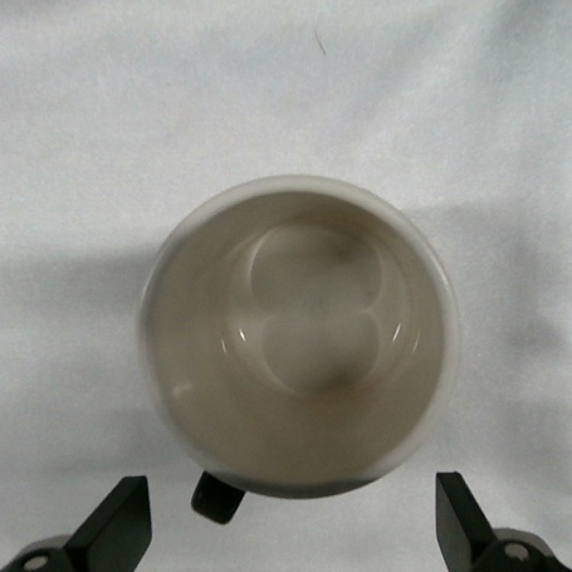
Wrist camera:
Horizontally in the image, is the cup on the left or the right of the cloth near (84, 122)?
Right.
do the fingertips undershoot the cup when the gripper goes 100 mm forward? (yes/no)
No.
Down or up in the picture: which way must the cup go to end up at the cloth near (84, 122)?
Up.
